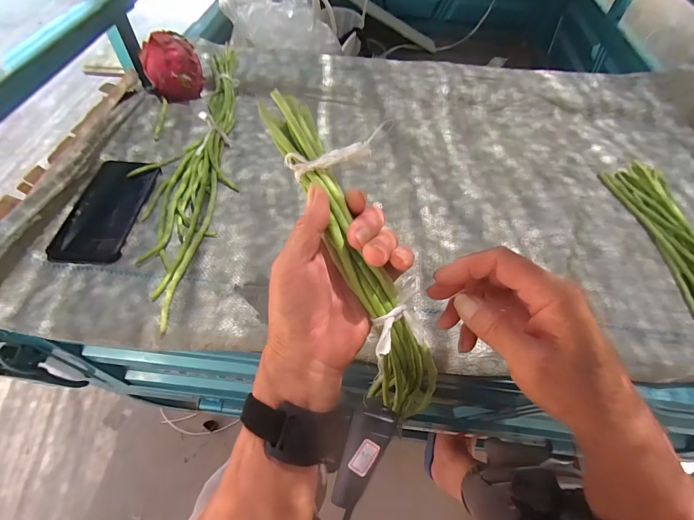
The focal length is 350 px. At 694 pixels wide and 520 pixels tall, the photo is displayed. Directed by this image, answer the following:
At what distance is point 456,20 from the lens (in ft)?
4.712

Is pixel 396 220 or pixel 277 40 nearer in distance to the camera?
pixel 396 220

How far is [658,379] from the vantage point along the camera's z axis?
0.363 meters

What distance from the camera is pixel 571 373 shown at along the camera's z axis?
209mm

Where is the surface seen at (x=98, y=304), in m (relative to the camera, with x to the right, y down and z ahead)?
(-0.272, 0.049, 0.378)

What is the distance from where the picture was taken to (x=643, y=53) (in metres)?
0.818

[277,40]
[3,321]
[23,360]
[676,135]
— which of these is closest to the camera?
[3,321]

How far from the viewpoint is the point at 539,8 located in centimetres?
128.7

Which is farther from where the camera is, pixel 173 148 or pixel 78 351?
pixel 173 148

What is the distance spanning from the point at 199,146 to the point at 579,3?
1282mm

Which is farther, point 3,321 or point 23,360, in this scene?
point 23,360

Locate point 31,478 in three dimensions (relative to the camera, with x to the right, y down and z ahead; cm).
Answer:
(-91.9, 63.6, 100.3)

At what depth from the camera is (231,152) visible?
0.547m

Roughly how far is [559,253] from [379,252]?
32.8 centimetres

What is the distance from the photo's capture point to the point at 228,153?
0.545 meters

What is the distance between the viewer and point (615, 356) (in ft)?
0.701

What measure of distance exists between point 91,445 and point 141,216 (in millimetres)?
1030

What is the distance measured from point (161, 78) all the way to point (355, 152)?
1.656 feet

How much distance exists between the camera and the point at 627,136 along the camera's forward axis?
0.598m

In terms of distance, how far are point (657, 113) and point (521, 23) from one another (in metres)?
1.032

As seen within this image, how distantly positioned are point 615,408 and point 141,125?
67.9 cm

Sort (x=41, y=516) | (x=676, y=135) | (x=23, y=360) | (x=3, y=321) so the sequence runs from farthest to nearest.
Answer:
(x=41, y=516), (x=676, y=135), (x=23, y=360), (x=3, y=321)

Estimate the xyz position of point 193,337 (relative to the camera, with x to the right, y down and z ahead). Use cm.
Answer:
(-16.2, 8.2, 36.3)
